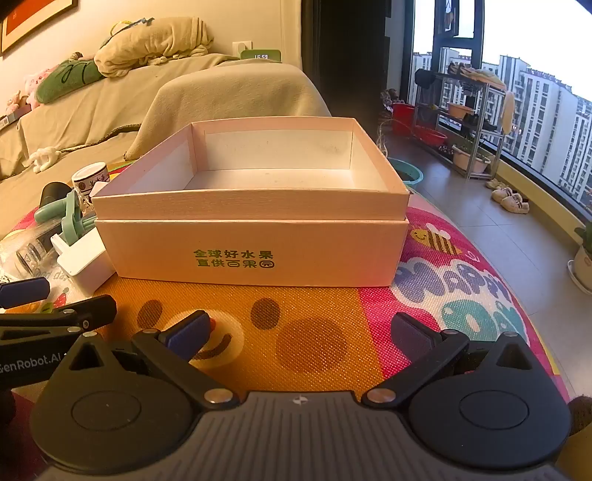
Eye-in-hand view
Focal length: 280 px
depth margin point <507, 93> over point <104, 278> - 113 cm
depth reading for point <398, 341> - 12 cm
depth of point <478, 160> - 168 cm
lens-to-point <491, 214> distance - 136 cm
